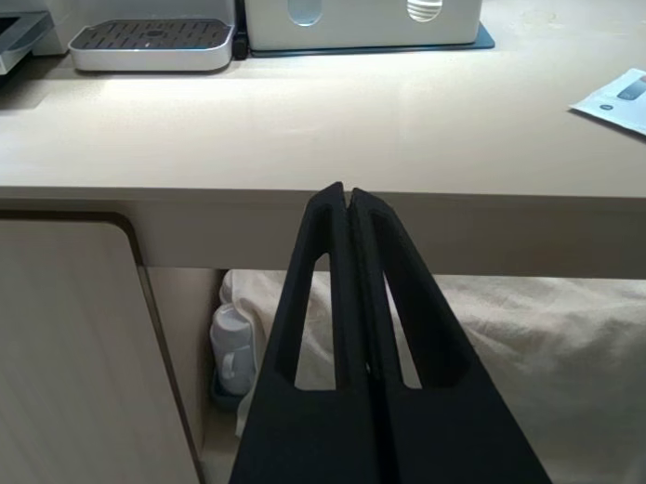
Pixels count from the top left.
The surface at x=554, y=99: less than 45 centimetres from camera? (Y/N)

N.

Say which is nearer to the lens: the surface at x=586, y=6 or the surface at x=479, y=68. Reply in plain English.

Should be the surface at x=479, y=68.

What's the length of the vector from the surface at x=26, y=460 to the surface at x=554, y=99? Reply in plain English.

About 83.3 centimetres apart.

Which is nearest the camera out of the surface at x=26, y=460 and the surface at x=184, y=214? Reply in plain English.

The nearer one is the surface at x=184, y=214.

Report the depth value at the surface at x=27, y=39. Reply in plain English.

Its depth is about 65.5 centimetres.

